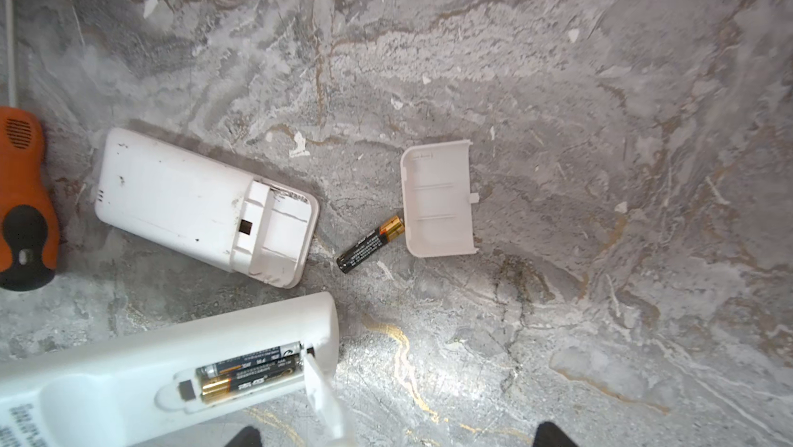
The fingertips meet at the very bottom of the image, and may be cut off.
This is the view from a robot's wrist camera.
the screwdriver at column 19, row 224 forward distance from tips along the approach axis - 12 centimeters.
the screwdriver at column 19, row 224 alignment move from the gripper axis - 22 centimeters to the left / 2 centimeters up.
